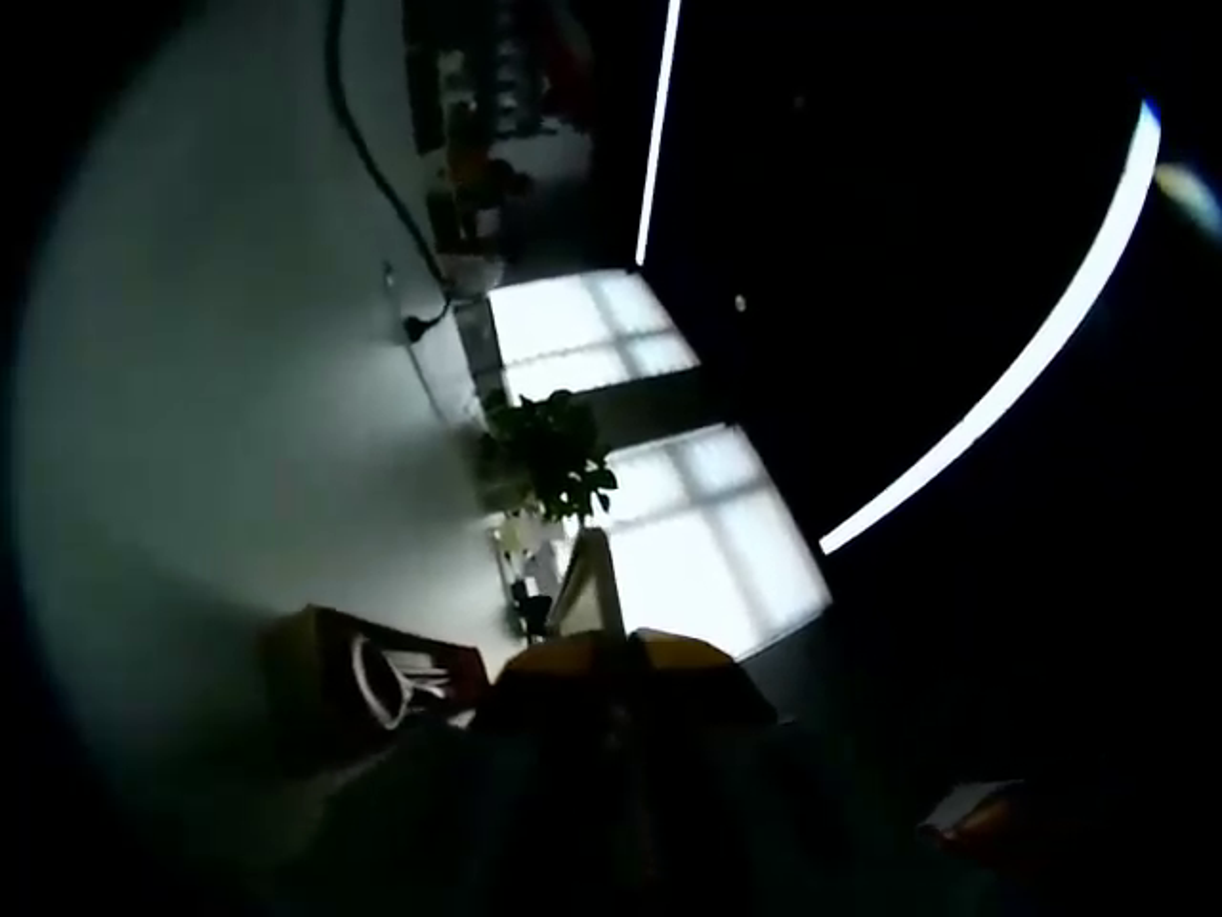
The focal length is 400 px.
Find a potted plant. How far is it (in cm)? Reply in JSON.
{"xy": [541, 449], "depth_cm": 105.0}
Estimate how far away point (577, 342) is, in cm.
365.5
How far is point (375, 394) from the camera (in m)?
0.28
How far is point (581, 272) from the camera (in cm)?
432.3
